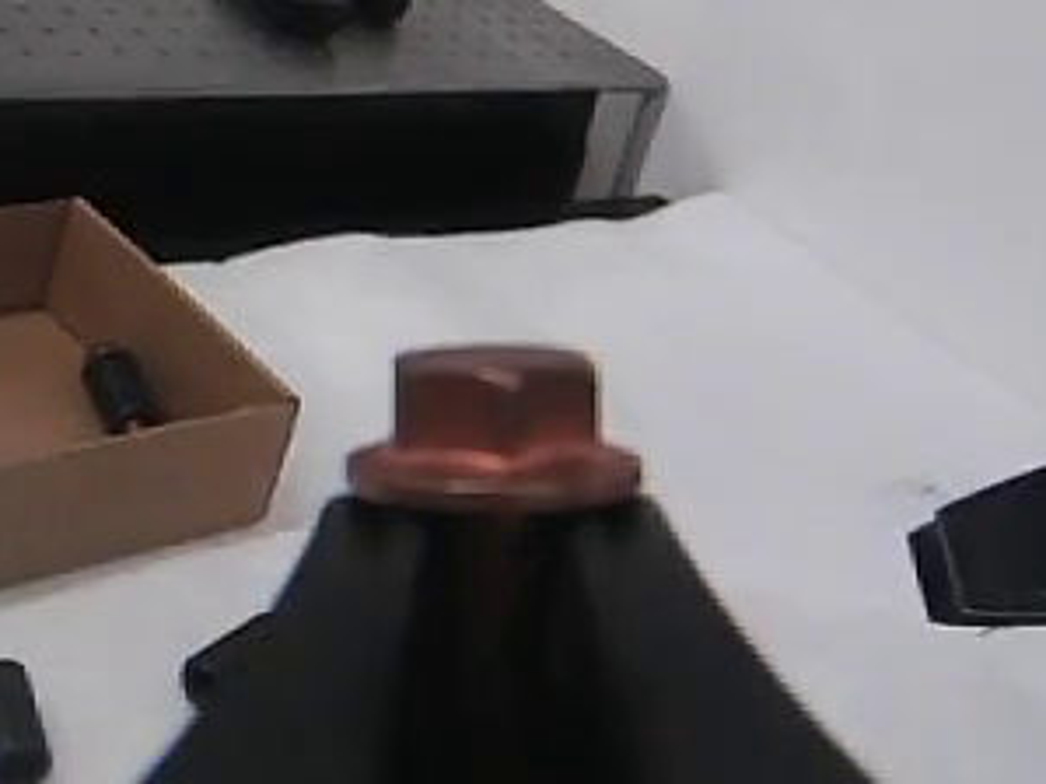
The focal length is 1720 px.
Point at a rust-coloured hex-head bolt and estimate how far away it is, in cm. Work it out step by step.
Pixel: (498, 425)
Endpoints: (493, 348), (493, 509)
Span in the image = 509 - 348 = 161 px
Physical span: about 1.0 cm
Distance from the camera = focal length * physical span / span in the image = 1720 * 1.0 / 161 = 10.7 cm
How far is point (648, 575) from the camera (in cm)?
10.1
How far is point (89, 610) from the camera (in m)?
0.53
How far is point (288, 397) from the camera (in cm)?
58.1
